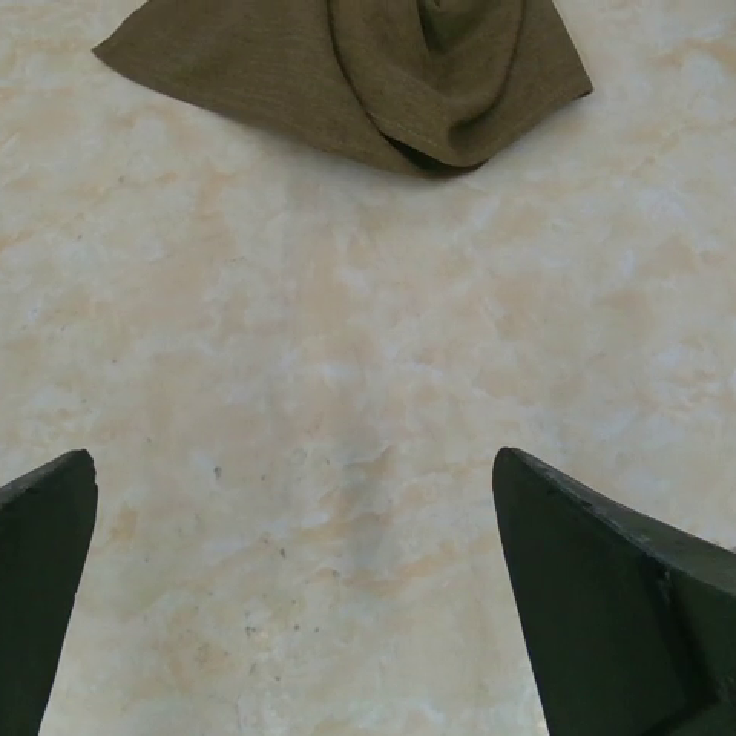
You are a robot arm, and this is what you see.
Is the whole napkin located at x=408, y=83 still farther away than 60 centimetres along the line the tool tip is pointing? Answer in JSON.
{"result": false}
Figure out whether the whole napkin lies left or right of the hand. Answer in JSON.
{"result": "right"}
